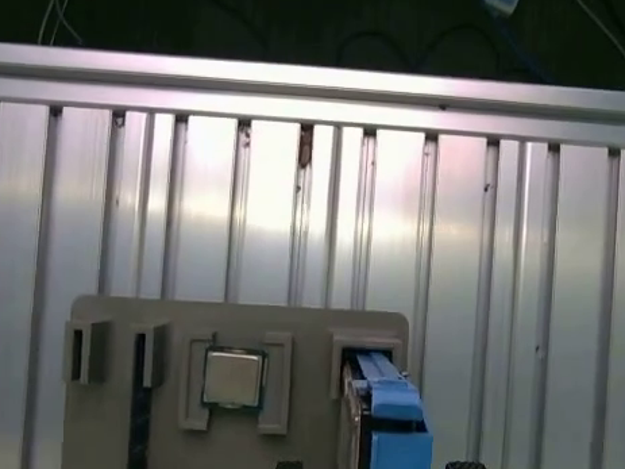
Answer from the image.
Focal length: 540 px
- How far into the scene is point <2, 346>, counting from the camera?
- Approximately 33.8 cm.
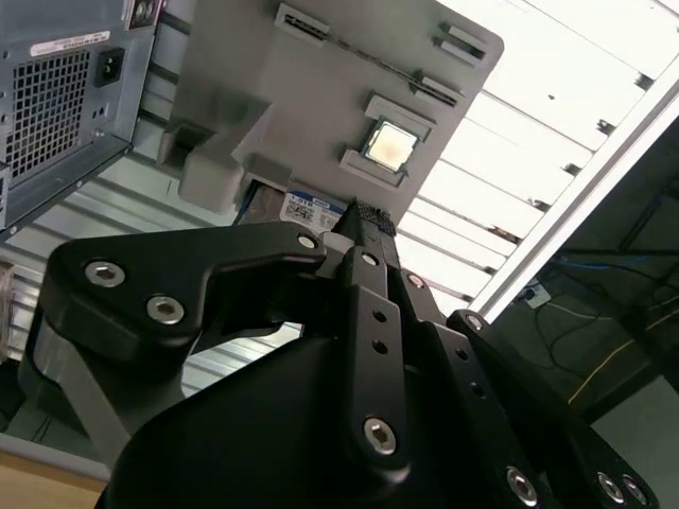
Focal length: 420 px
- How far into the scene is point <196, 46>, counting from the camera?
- Approximately 31.7 cm.
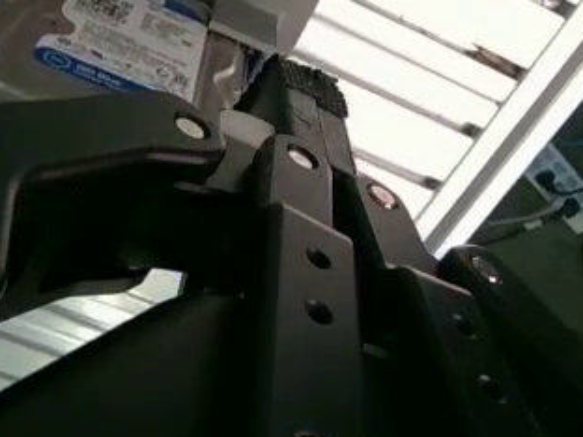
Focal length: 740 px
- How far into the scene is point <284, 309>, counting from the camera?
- Approximately 8.5 cm.
